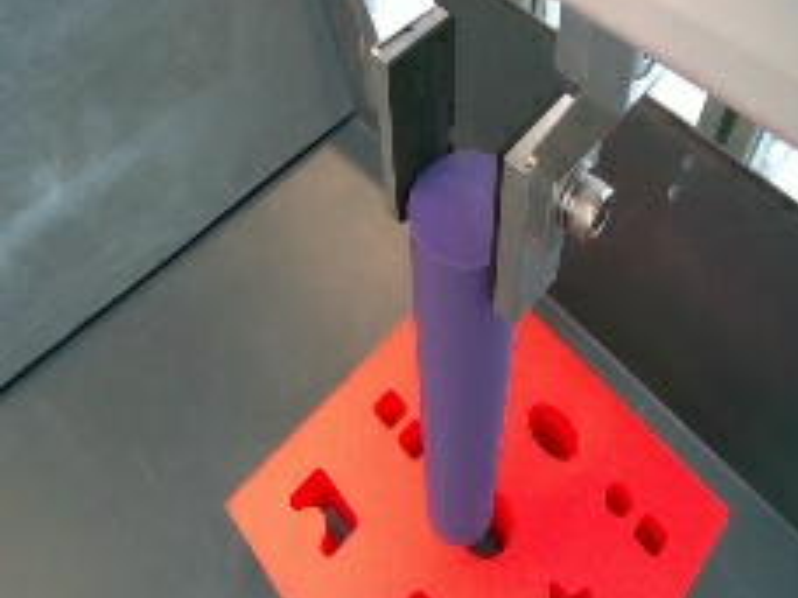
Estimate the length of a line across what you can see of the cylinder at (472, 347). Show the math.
Physical size ≈ 3.1 cm
Edge pixels: (416, 352), (514, 345)
Apparent size = √((514 - 416)² + (352 - 345)²) = 98 px
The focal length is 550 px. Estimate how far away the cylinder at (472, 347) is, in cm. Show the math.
Distance = focal length × physical size / apparent size = 550 × 3.1 / 98 = 17.4 cm
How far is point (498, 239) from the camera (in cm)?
13.5
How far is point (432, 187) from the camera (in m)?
0.152
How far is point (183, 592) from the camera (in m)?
0.373
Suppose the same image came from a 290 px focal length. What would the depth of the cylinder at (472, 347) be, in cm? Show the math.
Distance = focal length × physical size / apparent size = 290 × 3.1 / 98 = 9.2 cm
